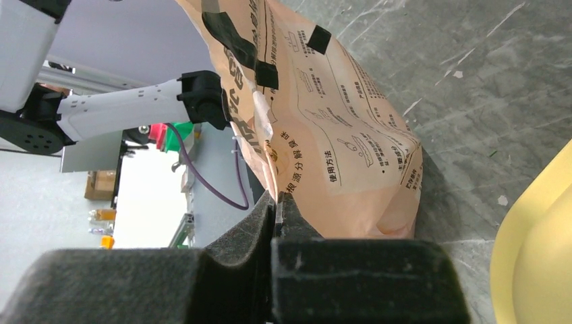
Distance from the claw tips to the bag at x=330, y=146 is estimated at 5.4 centimetres.
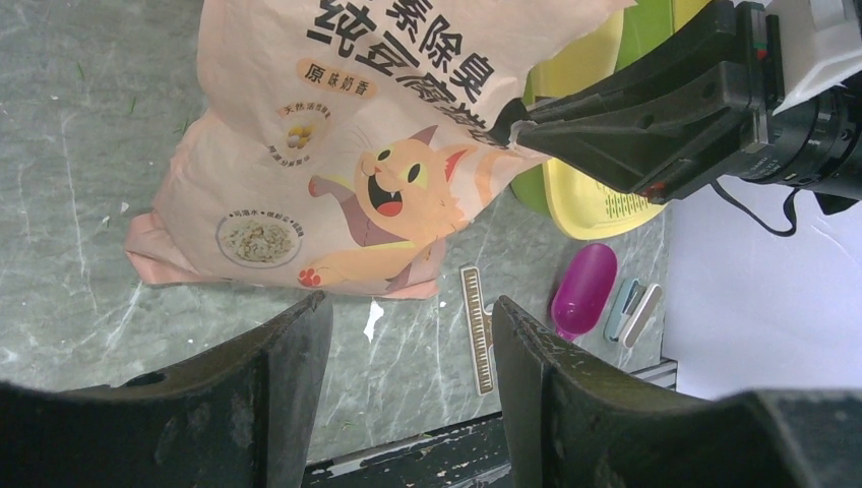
Distance from the claw tips to the bag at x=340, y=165 is estimated at 14.1 centimetres.
